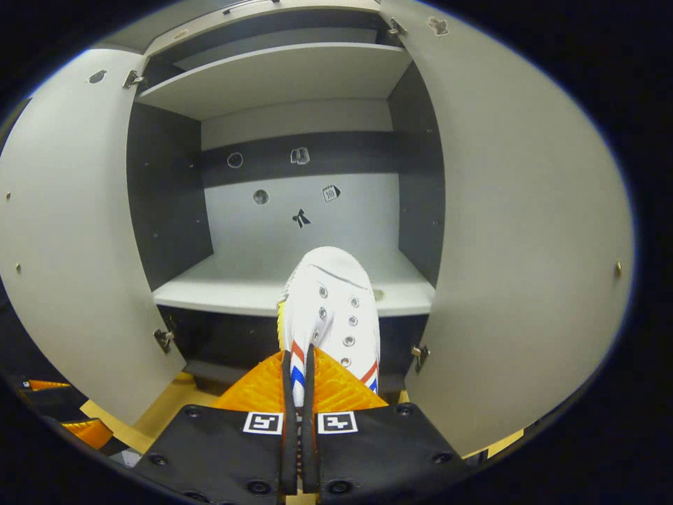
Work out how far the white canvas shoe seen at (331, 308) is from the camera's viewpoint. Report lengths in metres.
0.165
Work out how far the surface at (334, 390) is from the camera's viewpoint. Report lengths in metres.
0.092
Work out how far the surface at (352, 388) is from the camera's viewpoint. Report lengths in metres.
0.094
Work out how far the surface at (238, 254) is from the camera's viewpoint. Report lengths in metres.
0.543
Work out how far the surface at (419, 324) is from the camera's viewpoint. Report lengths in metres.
0.338
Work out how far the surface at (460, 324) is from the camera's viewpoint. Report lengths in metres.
0.221
